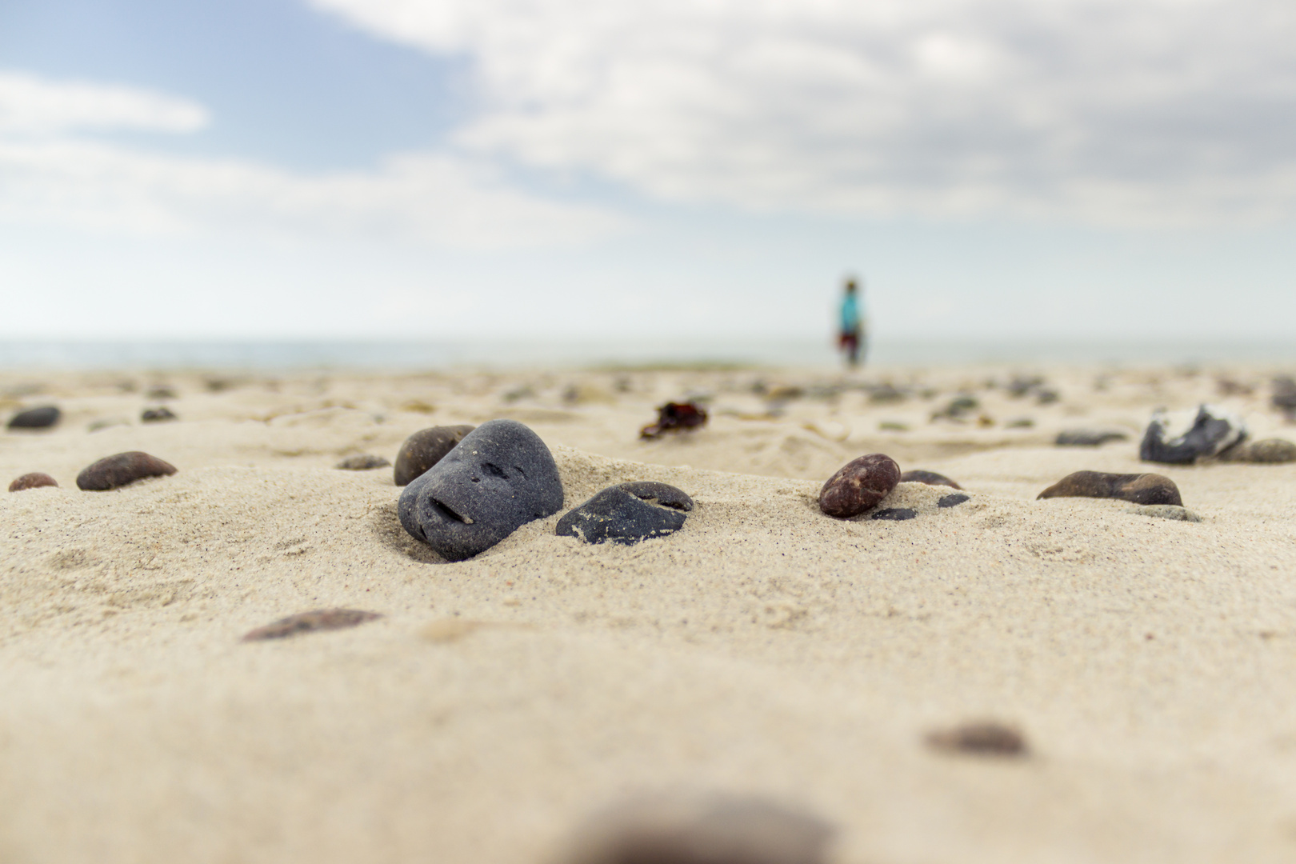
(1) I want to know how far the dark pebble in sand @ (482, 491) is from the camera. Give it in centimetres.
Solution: 32.2 centimeters
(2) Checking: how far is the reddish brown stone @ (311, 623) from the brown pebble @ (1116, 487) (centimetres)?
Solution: 31.9 centimeters
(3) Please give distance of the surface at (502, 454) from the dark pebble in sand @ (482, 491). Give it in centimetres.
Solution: 2.2 centimeters
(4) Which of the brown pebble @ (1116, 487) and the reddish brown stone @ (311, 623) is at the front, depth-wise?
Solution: the reddish brown stone
